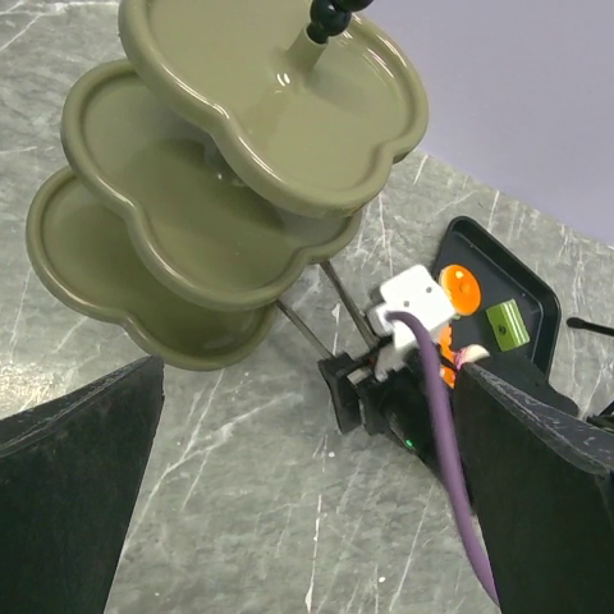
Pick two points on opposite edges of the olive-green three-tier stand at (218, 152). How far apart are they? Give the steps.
True span ≈ 23.7 cm
Opposite edges: (86, 75), (355, 232)
Span in the image = √((355 - 86)² + (232 - 75)²) = 311 px
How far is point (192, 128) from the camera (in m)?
0.40
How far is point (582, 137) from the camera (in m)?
0.70
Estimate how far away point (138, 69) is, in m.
0.26
